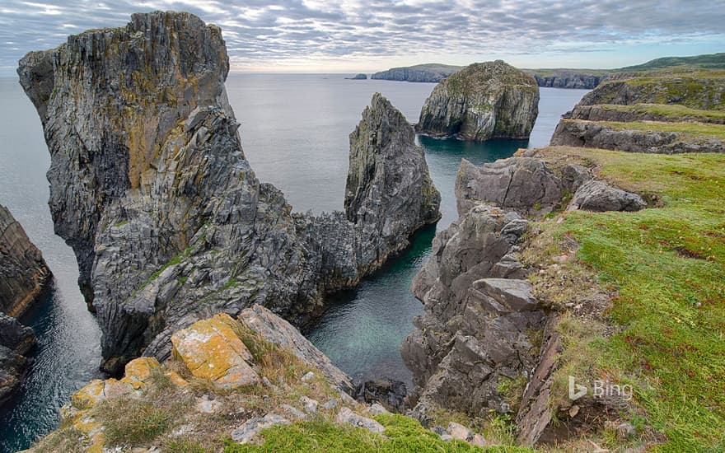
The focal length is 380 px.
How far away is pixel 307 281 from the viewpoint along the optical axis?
4712 centimetres

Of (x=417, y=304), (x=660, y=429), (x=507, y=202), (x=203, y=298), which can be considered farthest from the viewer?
(x=417, y=304)

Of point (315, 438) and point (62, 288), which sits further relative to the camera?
point (62, 288)

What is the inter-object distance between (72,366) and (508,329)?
41.8 meters

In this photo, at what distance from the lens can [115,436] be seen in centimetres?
1002

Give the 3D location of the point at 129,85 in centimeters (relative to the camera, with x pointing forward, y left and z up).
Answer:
(4303, 2645, 1606)

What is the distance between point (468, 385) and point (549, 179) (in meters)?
14.5

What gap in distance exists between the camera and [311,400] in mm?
11945

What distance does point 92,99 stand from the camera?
42.8 metres

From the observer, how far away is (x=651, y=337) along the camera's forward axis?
1136 cm

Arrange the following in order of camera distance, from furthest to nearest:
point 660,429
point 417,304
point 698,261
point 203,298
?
point 417,304
point 203,298
point 698,261
point 660,429

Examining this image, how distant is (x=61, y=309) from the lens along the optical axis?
4675 centimetres

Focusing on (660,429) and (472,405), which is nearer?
(660,429)

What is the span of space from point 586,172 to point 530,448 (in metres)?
19.9

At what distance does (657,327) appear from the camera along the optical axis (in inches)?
458

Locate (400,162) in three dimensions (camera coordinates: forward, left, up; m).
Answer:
(68.06, -6.89, 11.48)

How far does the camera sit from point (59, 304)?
47625mm

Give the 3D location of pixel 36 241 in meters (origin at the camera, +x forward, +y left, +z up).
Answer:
(58.00, 49.91, -2.33)

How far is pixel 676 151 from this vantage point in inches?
1230

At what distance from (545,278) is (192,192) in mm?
38477

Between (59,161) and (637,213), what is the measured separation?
60147 millimetres

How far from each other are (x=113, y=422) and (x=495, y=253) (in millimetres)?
16587

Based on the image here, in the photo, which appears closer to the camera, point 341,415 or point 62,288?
point 341,415
